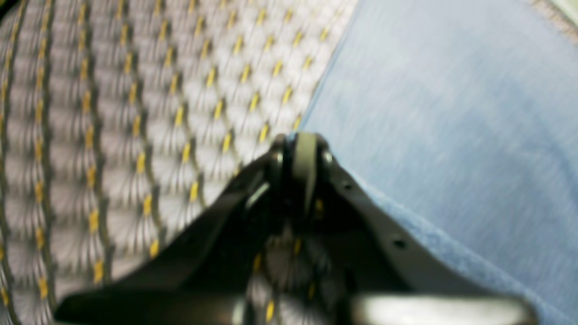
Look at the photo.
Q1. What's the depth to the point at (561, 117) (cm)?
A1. 26.3 centimeters

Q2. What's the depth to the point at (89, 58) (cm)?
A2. 18.9 centimeters

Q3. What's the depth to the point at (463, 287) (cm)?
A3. 5.1 centimeters

